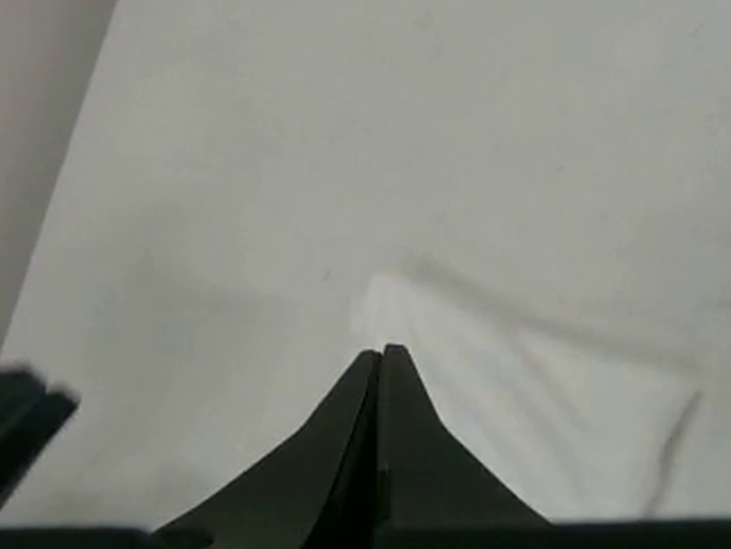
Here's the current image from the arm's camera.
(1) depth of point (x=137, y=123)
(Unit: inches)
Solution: 28 in
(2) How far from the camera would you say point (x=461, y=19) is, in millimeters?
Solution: 464 mm
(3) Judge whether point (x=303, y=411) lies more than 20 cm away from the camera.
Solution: yes
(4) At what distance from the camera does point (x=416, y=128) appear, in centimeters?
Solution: 46 cm
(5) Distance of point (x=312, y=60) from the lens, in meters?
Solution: 0.56 m
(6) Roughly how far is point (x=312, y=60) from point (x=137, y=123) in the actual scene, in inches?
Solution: 8 in
